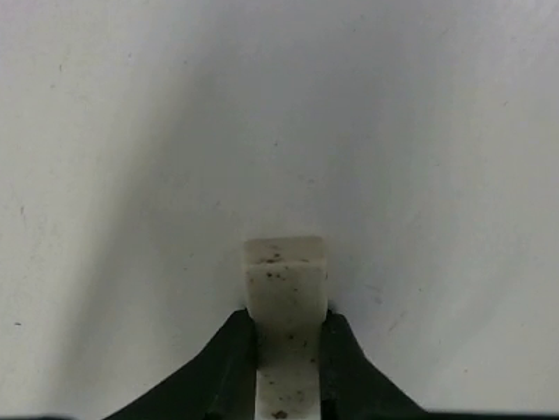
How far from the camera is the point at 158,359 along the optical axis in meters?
0.153

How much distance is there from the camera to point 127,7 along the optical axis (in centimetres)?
10.9

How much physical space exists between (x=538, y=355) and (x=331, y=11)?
10.9 centimetres

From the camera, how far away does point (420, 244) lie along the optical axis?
13.2cm

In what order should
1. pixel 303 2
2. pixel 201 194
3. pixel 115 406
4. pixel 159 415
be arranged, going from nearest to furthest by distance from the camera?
1. pixel 159 415
2. pixel 303 2
3. pixel 201 194
4. pixel 115 406

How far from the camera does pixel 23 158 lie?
0.411 ft

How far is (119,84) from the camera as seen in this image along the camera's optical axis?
116mm

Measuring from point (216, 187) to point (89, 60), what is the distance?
3.7 cm

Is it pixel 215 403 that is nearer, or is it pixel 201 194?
pixel 215 403

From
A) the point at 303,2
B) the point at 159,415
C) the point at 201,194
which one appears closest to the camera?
the point at 159,415

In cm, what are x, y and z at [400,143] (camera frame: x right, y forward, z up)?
(2.7, 11.9, 1.4)

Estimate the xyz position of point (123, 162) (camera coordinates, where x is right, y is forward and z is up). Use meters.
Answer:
(-0.035, 0.125, 0.010)

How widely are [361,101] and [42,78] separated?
0.066m

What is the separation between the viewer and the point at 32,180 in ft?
0.420

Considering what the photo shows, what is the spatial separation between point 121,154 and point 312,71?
0.046 meters

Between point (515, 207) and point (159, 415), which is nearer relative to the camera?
point (159, 415)

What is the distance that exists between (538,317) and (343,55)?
87 millimetres

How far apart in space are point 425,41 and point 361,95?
0.016 meters

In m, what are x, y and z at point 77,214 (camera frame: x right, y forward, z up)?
(-0.048, 0.132, -0.001)

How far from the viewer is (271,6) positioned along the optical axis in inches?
4.23

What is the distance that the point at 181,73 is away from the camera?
0.376 ft

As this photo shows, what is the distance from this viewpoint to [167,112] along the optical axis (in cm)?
11.9

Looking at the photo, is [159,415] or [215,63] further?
[215,63]
